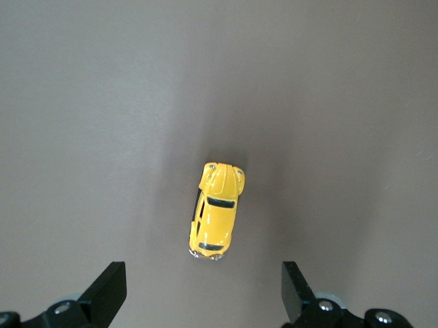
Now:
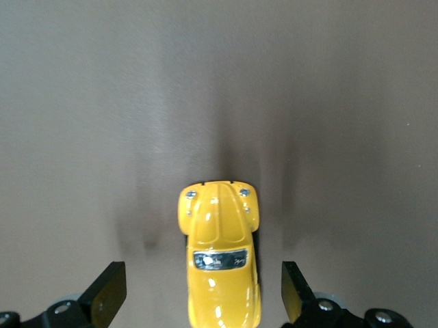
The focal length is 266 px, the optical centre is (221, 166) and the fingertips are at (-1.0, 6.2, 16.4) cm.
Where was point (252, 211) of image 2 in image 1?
[241, 184]
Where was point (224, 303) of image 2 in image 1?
[213, 229]
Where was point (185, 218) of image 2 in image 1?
[205, 178]
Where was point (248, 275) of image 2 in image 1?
[233, 214]
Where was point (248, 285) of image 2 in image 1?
[231, 222]
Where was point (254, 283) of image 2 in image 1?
[233, 221]
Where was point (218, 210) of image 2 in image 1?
[225, 178]
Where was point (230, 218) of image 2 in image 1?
[230, 184]
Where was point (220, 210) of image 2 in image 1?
[226, 179]
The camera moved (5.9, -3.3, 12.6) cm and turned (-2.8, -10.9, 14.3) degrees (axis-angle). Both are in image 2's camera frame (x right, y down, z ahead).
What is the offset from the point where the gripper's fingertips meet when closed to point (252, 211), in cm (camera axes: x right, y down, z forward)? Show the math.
Match in image 1: (241, 184)
Lens distortion: small
Without the rotation = (241, 184) rotated by (2.8, 10.9, -14.3) degrees = (295, 159)
Disparity in y = 159 - 211 = -52 px
Pixels from centre = 159 - 166 = -7 px
Depth = (focal length × move down - pixels from centre × move ahead) / disparity = (266 × (-3.3) - (-7) × 12.6) / (-52) = (-877.8 - (-88.2)) / (-52) = -789.6 / (-52) = 15.2 cm
Right of the camera = (x - centre x) × depth / focal length = (252 - 221) × 15.2 / 266 = 1.8 cm
Down from the camera = (y - centre y) × depth / focal length = (211 - 166) × 15.2 / 266 = 2.6 cm
From the fingertips = (right, down, depth) - fingertips = (1.8, 2.6, 15.2) - (-1.0, 6.2, 16.4) = (2.8, -3.6, -1.2) cm
Would closing now pinch that exact spot? no
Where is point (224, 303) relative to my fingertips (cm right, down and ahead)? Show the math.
Match in image 1: (213, 229)
Lens distortion: small
Without the rotation = (213, 229) rotated by (2.8, 10.9, -14.3) degrees = (278, 210)
Disparity in y = 210 - 303 = -93 px
Pixels from centre = 210 - 166 = 44 px
Depth = (focal length × move down - pixels from centre × move ahead) / disparity = (266 × (-3.3) - 44 × 12.6) / (-93) = (-877.8 - 554.4) / (-93) = -1432.2 / (-93) = 15.4 cm
Right of the camera = (x - centre x) × depth / focal length = (224 - 221) × 15.4 / 266 = 0.2 cm
Down from the camera = (y - centre y) × depth / focal length = (303 - 166) × 15.4 / 266 = 7.9 cm
From the fingertips = (right, down, depth) - fingertips = (0.2, 7.9, 15.4) - (-1.0, 6.2, 16.4) = (1.2, 1.7, -1.0) cm
Would closing now pinch that exact spot? maybe
